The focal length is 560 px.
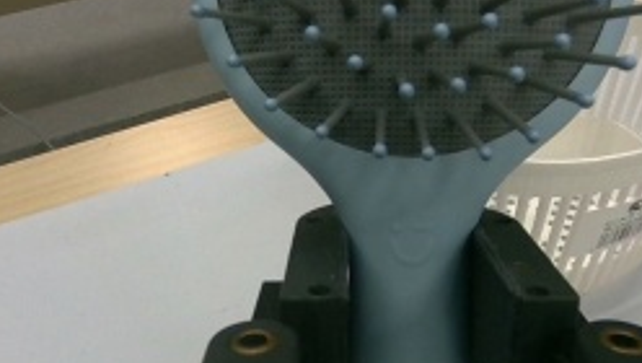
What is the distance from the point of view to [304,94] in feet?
0.28

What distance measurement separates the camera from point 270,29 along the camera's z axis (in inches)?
3.32

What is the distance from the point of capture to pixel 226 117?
0.46 meters

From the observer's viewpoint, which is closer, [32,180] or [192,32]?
[32,180]

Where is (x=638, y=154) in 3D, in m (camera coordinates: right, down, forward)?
(0.115, -0.010, 0.197)

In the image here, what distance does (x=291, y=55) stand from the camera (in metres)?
0.08

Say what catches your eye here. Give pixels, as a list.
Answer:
- basket (635,146)

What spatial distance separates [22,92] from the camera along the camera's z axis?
1871 mm

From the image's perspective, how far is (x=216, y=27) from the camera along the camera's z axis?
0.09m

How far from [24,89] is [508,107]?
2.07 m

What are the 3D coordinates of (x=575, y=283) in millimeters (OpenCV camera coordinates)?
(120, 48, 255)

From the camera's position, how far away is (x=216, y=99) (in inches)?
68.79

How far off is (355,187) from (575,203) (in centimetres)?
15.5

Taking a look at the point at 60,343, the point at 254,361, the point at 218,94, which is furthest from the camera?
the point at 218,94

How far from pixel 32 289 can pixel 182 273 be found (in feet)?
0.27

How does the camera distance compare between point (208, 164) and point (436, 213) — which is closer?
point (436, 213)

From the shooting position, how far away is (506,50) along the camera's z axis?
0.266ft

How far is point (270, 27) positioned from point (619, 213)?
0.19m
